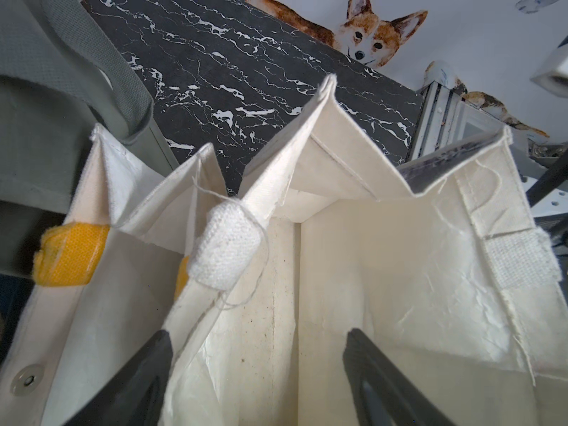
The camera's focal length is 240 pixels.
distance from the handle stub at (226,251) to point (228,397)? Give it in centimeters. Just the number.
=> 31.5
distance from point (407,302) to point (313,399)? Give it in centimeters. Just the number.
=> 18.8
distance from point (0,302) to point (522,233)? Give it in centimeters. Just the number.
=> 43.3
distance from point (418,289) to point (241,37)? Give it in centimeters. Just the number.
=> 50.9
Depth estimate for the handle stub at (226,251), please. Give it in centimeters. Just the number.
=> 10.7
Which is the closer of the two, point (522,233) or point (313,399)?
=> point (522,233)
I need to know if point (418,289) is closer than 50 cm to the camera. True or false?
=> true
